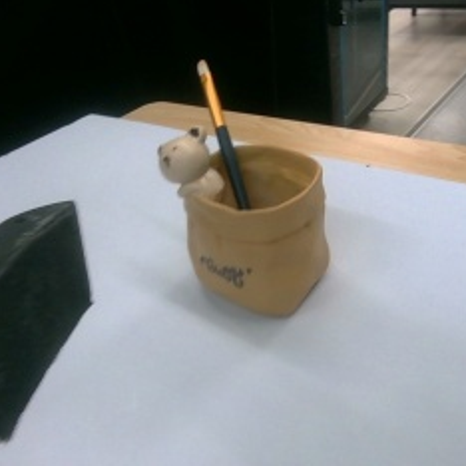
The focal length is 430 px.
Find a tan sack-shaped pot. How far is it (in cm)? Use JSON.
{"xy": [257, 247], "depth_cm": 21.9}
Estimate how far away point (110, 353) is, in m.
0.25
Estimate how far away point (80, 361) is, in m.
0.25
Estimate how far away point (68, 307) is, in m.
0.08
